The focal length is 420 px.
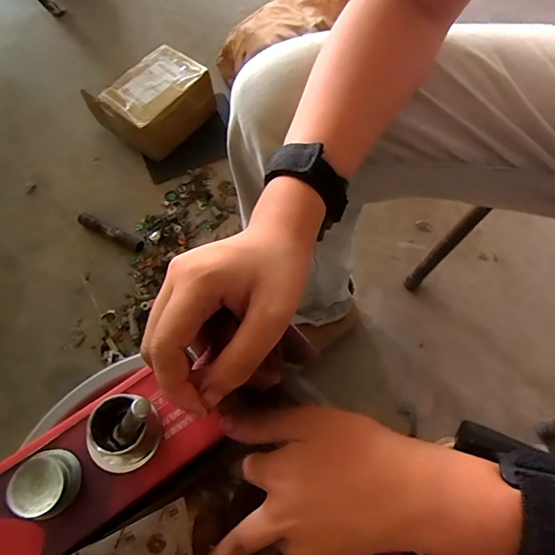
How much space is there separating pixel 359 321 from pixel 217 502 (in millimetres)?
494

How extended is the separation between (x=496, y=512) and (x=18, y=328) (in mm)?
862

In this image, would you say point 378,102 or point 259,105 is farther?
point 259,105

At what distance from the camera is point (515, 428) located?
2.203ft

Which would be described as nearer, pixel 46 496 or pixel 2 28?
pixel 46 496

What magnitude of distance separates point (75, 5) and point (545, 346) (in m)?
1.360

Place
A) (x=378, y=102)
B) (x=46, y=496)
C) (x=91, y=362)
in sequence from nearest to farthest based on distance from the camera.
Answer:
(x=46, y=496) < (x=378, y=102) < (x=91, y=362)

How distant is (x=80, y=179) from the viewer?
90.2 centimetres

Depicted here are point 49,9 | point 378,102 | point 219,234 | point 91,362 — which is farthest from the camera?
point 49,9

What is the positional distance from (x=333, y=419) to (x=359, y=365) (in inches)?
18.97

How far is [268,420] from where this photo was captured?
0.260 metres

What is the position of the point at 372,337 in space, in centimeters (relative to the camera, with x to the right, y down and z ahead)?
(16.7, 10.6, 73.2)

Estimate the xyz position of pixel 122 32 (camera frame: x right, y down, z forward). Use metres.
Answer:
(-0.418, -0.662, 1.130)

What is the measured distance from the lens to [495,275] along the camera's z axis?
2.571ft

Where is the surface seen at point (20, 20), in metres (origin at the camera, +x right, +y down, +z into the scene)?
(-0.680, -0.680, 1.105)

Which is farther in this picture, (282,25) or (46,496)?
(282,25)

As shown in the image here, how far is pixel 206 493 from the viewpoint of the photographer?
0.289 meters

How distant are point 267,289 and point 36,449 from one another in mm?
196

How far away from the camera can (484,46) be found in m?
0.350

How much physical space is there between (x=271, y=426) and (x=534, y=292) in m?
0.706

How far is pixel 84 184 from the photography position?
900mm

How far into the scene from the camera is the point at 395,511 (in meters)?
0.212

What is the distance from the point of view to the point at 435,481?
209mm
